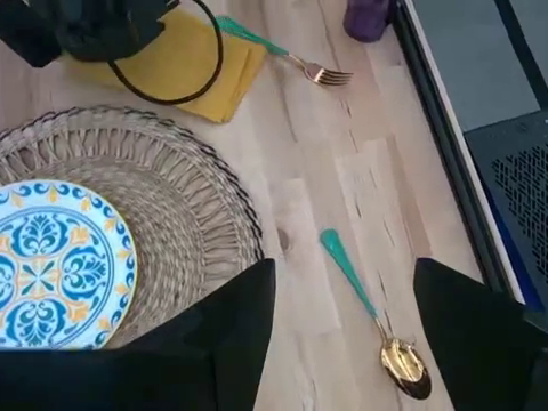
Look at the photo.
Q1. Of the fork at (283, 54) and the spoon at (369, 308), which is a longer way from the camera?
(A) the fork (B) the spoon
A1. A

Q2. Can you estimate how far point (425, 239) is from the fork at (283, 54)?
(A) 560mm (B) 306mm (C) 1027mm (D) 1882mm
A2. B

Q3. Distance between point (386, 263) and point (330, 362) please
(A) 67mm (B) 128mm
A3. B

